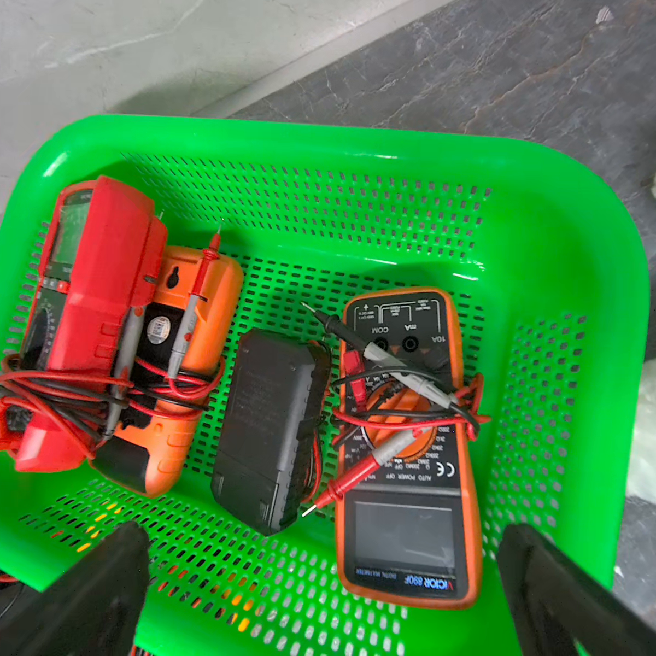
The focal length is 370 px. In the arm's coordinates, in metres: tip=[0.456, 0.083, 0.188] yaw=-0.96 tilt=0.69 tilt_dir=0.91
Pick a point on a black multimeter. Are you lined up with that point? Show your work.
Black multimeter: at (274, 427)
Where the gripper would land if it went straight down: (384, 466)
Offset right in the image ≈ -0.069 m
Offset up in the image ≈ 0.019 m
Image right, in the arm's axes = (cos(yaw), sin(yaw)) = (cos(-0.96), sin(-0.96)) = (0.574, -0.819)
Image up, in the arm's axes = (-sin(yaw), cos(yaw)) = (0.819, 0.574)
Move = offset right × image right + offset up × image up = -0.069 × (0.574, -0.819) + 0.019 × (0.819, 0.574) = (-0.024, 0.067) m
Target = tip + move = (0.456, 0.083) + (-0.024, 0.067) = (0.432, 0.150) m
Distance to move = √((-0.024)² + 0.067²) = 0.071 m
Lined up (within 0.02 m)? 0.071 ≥ 0.02, so no
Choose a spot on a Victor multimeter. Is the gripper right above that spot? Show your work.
Victor multimeter: at (405, 454)
Where the gripper would land if it went straight down: (384, 466)
Offset right in the image ≈ 0.012 m
Offset up in the image ≈ 0.006 m
Image right, in the arm's axes = (cos(yaw), sin(yaw)) = (cos(-0.96), sin(-0.96)) = (0.574, -0.819)
Image up, in the arm's axes = (-sin(yaw), cos(yaw)) = (0.819, 0.574)
Move = offset right × image right + offset up × image up = 0.012 × (0.574, -0.819) + 0.006 × (0.819, 0.574) = (0.012, -0.006) m
Target = tip + move = (0.456, 0.083) + (0.012, -0.006) = (0.468, 0.077) m
Distance to move = √(0.012² + (-0.006)²) = 0.013 m
Lined up (within 0.02 m)? 0.013 < 0.02, so yes
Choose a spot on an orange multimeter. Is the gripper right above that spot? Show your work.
Orange multimeter: at (200, 296)
Where the gripper would land if it went straight down: (384, 466)
Offset right in the image ≈ -0.126 m
Offset up in the image ≈ 0.101 m
Image right, in the arm's axes = (cos(yaw), sin(yaw)) = (cos(-0.96), sin(-0.96)) = (0.574, -0.819)
Image up, in the arm's axes = (-sin(yaw), cos(yaw)) = (0.819, 0.574)
Move = offset right × image right + offset up × image up = -0.126 × (0.574, -0.819) + 0.101 × (0.819, 0.574) = (0.010, 0.161) m
Target = tip + move = (0.456, 0.083) + (0.010, 0.161) = (0.466, 0.244) m
Distance to move = √(0.010² + 0.161²) = 0.161 m
Lined up (within 0.02 m)? 0.161 ≥ 0.02, so no
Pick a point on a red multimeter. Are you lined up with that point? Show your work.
Red multimeter: at (99, 273)
Where the gripper would land if it went straight down: (384, 466)
Offset right in the image ≈ -0.163 m
Offset up in the image ≈ 0.103 m
Image right, in the arm's axes = (cos(yaw), sin(yaw)) = (cos(-0.96), sin(-0.96)) = (0.574, -0.819)
Image up, in the arm's axes = (-sin(yaw), cos(yaw)) = (0.819, 0.574)
Move = offset right × image right + offset up × image up = -0.163 × (0.574, -0.819) + 0.103 × (0.819, 0.574) = (-0.009, 0.193) m
Target = tip + move = (0.456, 0.083) + (-0.009, 0.193) = (0.447, 0.276) m
Distance to move = √((-0.009)² + 0.193²) = 0.193 m
Lined up (within 0.02 m)? 0.193 ≥ 0.02, so no
